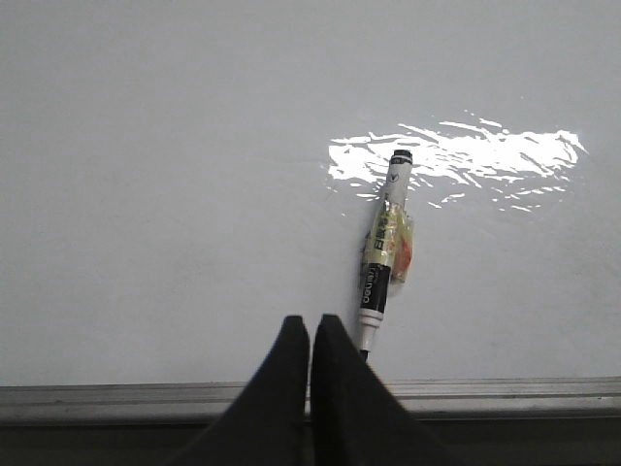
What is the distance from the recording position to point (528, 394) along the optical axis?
283mm

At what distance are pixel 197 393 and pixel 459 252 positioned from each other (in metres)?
0.18

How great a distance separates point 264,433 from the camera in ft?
0.22

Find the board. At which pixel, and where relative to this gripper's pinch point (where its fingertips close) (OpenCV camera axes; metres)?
(145, 155), offset (-0.117, -0.074, 0.222)

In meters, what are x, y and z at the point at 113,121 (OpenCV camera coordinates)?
(-0.143, -0.066, 0.348)

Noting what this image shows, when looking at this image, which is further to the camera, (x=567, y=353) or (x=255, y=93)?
(x=255, y=93)

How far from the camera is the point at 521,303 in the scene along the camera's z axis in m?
0.30

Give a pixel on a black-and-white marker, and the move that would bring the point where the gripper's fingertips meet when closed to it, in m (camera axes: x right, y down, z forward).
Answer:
[385,248], offset (0.046, -0.012, 0.175)

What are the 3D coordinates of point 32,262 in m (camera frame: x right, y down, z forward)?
(-0.176, 0.031, 0.306)

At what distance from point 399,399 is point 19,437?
0.22 metres

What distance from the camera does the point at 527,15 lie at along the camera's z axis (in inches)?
15.62

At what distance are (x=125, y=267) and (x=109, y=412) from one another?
3.34 inches

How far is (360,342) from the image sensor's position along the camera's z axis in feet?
0.92

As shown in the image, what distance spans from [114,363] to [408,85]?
278mm

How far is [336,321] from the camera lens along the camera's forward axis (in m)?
0.11

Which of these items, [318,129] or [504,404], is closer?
[504,404]

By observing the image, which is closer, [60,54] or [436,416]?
[436,416]

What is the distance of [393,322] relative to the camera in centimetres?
29.8

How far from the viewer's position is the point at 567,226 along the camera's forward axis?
0.33m
